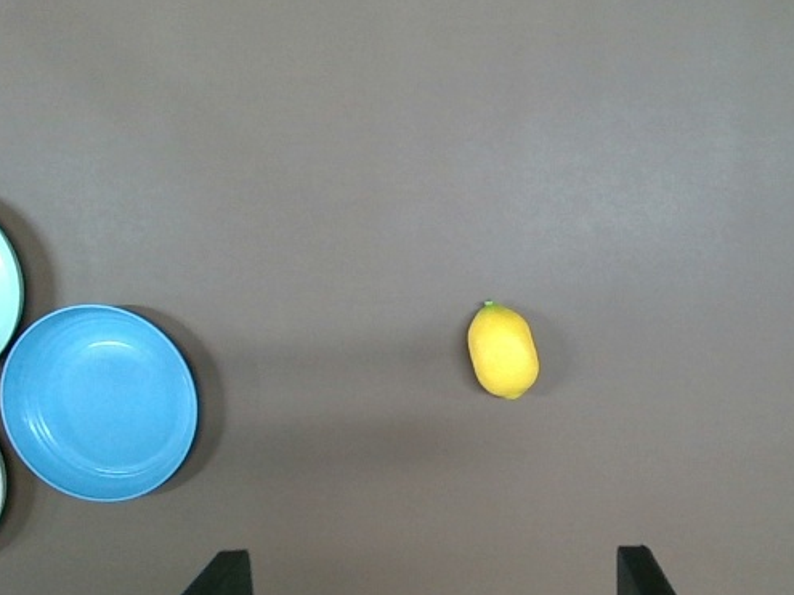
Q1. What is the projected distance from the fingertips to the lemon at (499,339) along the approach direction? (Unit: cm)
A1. 38.3 cm

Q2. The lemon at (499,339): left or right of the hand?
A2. right

